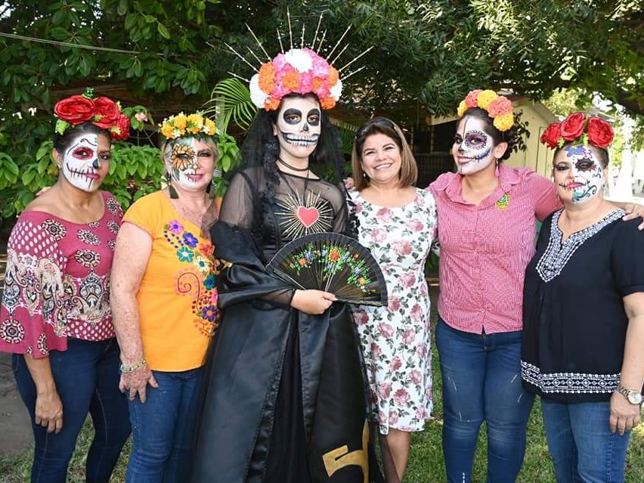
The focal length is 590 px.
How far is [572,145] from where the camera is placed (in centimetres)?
264

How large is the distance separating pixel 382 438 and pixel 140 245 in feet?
5.33

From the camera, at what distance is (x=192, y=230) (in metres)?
2.62

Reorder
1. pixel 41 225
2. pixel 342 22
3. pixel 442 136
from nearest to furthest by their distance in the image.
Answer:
pixel 41 225, pixel 342 22, pixel 442 136

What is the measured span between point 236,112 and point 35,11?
2.70 m

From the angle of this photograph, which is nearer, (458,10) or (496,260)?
(496,260)

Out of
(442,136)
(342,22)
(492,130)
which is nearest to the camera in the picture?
(492,130)

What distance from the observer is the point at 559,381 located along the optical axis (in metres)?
2.52

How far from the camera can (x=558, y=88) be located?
8.50 meters

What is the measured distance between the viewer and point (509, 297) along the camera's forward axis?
2.85 m

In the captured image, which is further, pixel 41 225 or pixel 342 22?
pixel 342 22

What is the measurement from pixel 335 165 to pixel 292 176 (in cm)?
27

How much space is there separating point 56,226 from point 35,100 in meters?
3.04

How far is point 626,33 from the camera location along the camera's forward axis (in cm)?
704

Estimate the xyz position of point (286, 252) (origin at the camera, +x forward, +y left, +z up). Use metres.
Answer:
(2.46, 0.15, -0.05)

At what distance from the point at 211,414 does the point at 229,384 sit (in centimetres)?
15

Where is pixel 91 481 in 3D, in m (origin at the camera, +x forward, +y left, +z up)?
(2.97, 1.16, -1.20)

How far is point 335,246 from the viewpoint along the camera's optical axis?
2.49m

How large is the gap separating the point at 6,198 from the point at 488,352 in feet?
11.7

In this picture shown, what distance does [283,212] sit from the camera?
2.62 metres

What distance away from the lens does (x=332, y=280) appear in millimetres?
2537

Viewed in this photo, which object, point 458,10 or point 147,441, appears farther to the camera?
point 458,10

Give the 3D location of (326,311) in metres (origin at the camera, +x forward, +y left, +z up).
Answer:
(2.58, -0.02, -0.31)
